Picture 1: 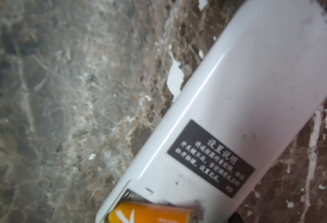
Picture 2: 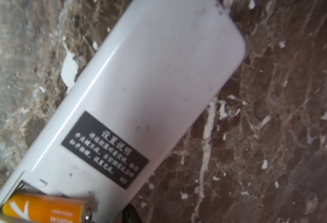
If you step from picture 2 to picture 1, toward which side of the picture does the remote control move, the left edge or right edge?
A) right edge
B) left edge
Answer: A
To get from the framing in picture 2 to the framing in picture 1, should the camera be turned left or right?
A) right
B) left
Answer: B
